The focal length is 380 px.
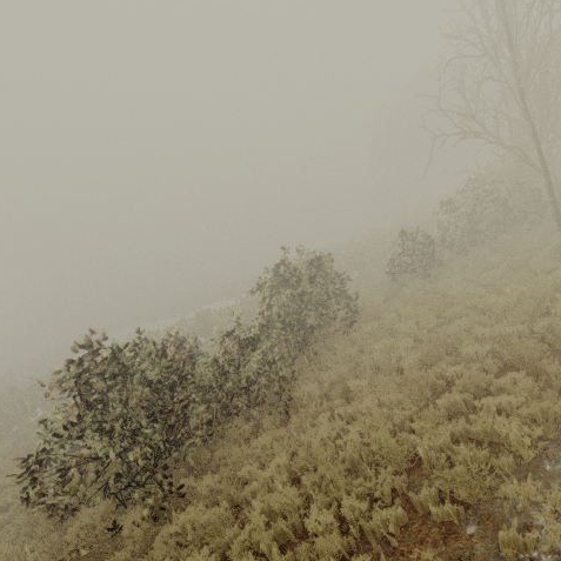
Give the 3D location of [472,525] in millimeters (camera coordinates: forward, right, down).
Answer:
(4291, 2412, 3077)

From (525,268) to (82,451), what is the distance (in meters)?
12.8

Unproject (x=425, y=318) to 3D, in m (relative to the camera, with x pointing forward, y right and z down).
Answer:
(10.47, 4.17, 1.11)

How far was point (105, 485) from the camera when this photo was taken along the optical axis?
8075mm

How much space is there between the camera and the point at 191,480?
7245 mm

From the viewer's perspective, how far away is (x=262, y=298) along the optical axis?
12.4m

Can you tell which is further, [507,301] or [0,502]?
[0,502]

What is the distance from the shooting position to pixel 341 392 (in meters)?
8.59

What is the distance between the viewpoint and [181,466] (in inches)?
323

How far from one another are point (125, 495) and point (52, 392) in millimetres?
3767

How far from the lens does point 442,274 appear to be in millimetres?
14189

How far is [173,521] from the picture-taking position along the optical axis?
586 cm

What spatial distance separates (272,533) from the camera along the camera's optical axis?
17.1 feet

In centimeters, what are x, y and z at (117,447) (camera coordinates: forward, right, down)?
(636, -276, 287)

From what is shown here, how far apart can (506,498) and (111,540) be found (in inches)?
260

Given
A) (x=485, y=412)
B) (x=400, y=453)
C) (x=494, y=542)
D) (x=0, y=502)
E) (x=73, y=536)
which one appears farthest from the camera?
(x=0, y=502)

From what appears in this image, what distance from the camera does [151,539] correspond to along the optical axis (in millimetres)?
6384

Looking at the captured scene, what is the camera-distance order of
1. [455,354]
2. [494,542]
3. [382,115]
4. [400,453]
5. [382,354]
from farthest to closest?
[382,115]
[382,354]
[455,354]
[400,453]
[494,542]

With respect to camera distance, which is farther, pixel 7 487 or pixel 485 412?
pixel 7 487

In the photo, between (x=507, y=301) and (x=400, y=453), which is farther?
(x=507, y=301)
